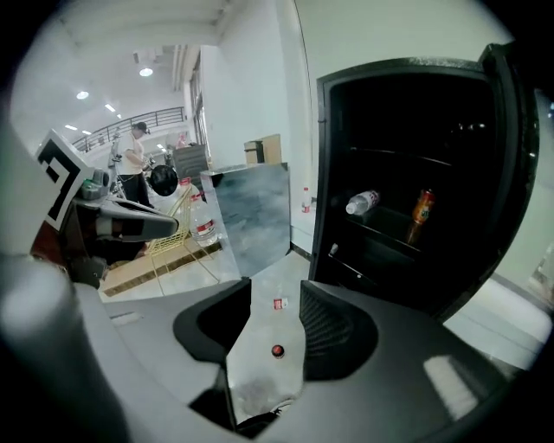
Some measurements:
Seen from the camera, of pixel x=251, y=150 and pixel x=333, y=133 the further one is pixel x=251, y=150.
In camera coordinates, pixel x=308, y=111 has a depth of eighty centimetres.
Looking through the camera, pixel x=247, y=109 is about one hundred three centimetres away.
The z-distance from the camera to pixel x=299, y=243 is one hundred thirteen centimetres.
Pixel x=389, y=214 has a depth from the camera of forty-one centimetres.
